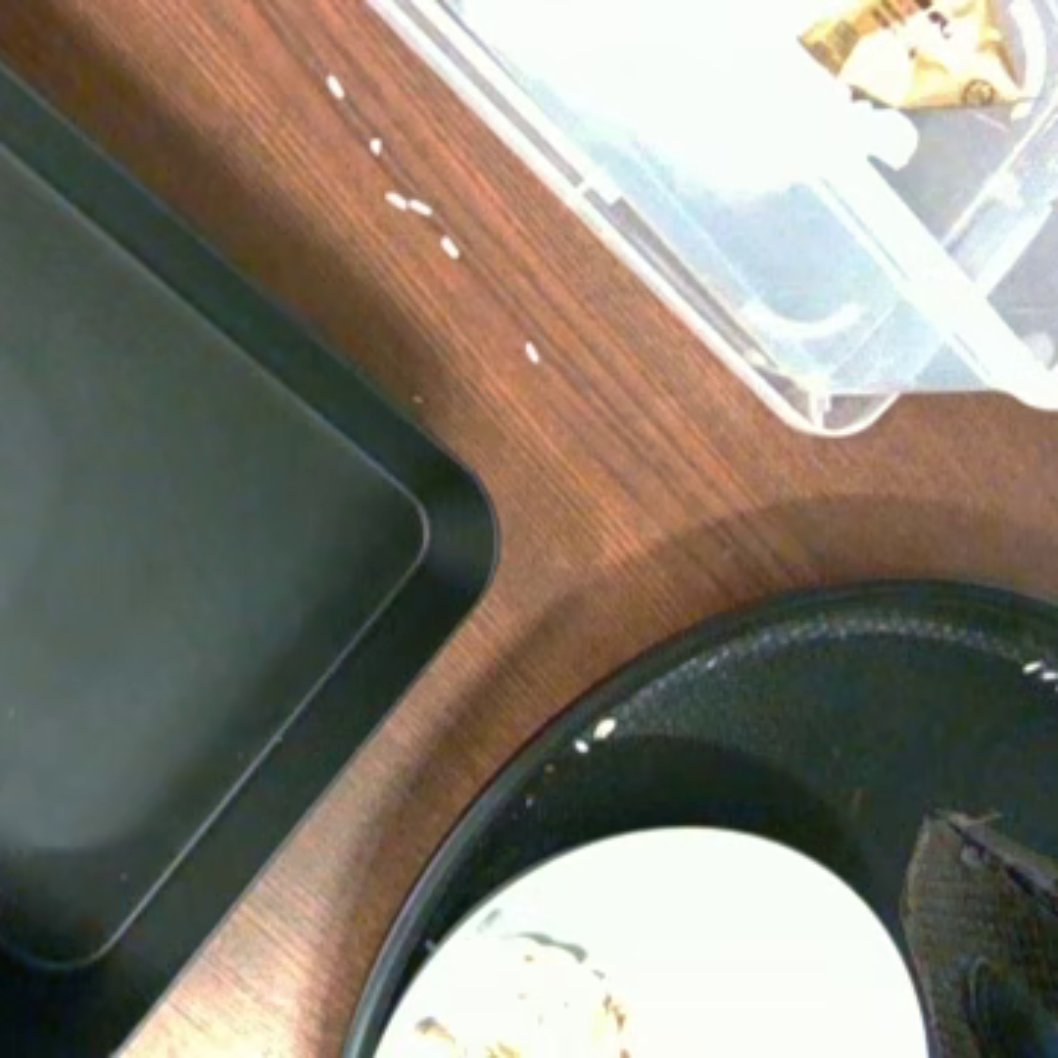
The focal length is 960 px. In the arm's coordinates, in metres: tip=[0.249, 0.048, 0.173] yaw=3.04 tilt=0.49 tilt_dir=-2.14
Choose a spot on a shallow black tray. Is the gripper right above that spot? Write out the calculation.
Shallow black tray: at (74, 633)
Where the gripper would land: (298, 634)
Gap right in the picture: about -0.060 m
Gap up in the picture: about 0.001 m
Picture right, in the arm's axes = (cos(yaw), sin(yaw)) = (cos(3.04), sin(3.04)) = (-0.995, 0.101)
Picture up, in the arm's axes = (-sin(yaw), cos(yaw)) = (-0.101, -0.995)
Move = gap right * picture right + gap up * picture up = -0.060 * (-0.995, 0.101) + 0.001 * (-0.101, -0.995) = (0.060, -0.007) m
Goal = tip + move = (0.249, 0.048) + (0.060, -0.007) = (0.309, 0.041) m
Distance to move = sqrt(0.060^2 + (-0.007)^2) = 0.060 m
Lined up (within 0.02 m)? 0.060 >= 0.02, so no
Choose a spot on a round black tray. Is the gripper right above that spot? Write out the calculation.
Round black tray: at (856, 706)
Where the gripper would land: (298, 634)
Gap right in the picture: about 0.184 m
Gap up in the picture: about -0.028 m
Picture right, in the arm's axes = (cos(yaw), sin(yaw)) = (cos(3.04), sin(3.04)) = (-0.995, 0.101)
Picture up, in the arm's axes = (-sin(yaw), cos(yaw)) = (-0.101, -0.995)
Move = gap right * picture right + gap up * picture up = 0.184 * (-0.995, 0.101) + (-0.028) * (-0.101, -0.995) = (-0.180, 0.046) m
Goal = tip + move = (0.249, 0.048) + (-0.180, 0.046) = (0.069, 0.094) m
Distance to move = sqrt((-0.180)^2 + 0.046^2) = 0.186 m
Lined up (within 0.02 m)? 0.186 >= 0.02, so no
